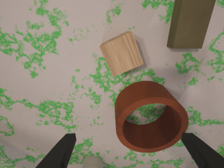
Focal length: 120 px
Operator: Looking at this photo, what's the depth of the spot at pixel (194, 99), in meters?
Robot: 0.199 m
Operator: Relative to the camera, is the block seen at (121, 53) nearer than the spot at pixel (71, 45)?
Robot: Yes
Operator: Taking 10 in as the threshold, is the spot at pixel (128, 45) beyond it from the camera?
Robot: No
